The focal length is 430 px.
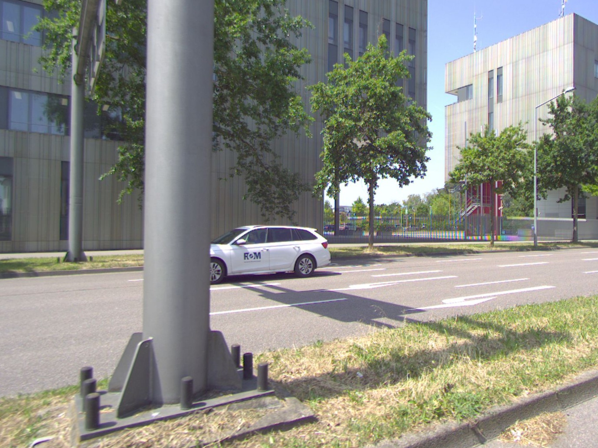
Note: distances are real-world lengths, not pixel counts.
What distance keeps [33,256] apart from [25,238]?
423 cm

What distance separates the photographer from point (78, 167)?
15.6 meters

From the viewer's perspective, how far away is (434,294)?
805 centimetres

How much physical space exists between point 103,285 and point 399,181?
14815 mm

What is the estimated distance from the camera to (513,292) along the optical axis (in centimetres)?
815

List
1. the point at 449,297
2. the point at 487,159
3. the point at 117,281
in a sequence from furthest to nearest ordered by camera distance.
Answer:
the point at 487,159 > the point at 117,281 > the point at 449,297

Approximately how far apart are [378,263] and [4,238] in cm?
1686

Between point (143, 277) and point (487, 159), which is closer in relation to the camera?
point (143, 277)

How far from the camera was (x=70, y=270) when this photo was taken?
14.2 metres

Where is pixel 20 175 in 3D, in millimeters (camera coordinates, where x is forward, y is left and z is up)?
(20536, 12717, 2140)

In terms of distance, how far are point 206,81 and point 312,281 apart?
26.6 feet

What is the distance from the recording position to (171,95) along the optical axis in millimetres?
2588

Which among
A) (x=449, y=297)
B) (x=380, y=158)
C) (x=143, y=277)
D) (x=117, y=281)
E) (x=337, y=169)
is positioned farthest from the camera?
(x=337, y=169)

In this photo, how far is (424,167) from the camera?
76.1ft

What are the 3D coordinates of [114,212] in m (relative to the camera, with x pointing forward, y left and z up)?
(22.45, 9.31, 0.60)

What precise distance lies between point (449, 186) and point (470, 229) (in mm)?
24049

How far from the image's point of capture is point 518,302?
22.9ft

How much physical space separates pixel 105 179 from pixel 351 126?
12.6 m

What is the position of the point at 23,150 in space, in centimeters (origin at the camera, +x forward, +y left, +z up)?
(2058, 1259, 325)

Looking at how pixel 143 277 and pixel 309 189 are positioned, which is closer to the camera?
pixel 143 277

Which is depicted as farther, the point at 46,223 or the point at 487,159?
the point at 487,159

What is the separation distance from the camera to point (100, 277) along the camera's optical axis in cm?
1207

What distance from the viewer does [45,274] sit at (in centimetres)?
1322
